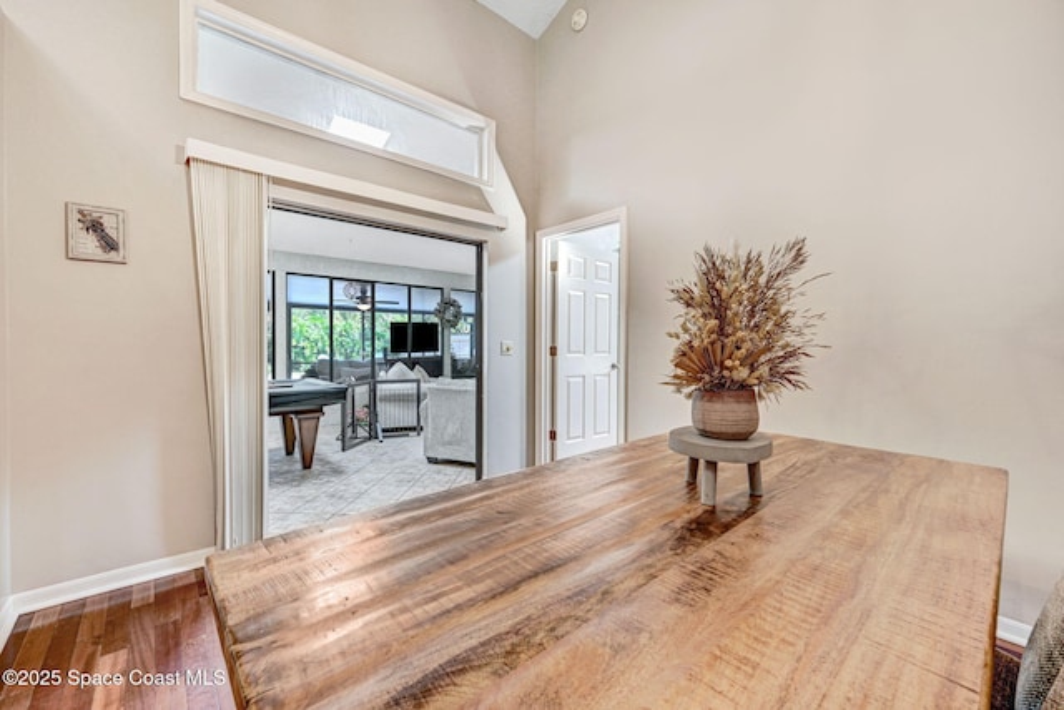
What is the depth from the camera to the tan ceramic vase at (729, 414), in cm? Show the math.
Edges: (691, 414), (759, 414)
Physical size across the view ≈ 16.3 cm
Size in the image = 759 - 691 = 68 px
Focal length ≈ 450 px
Distance = focal length × physical size / size in the image = 450 × 16.3 / 68 = 107.9 cm
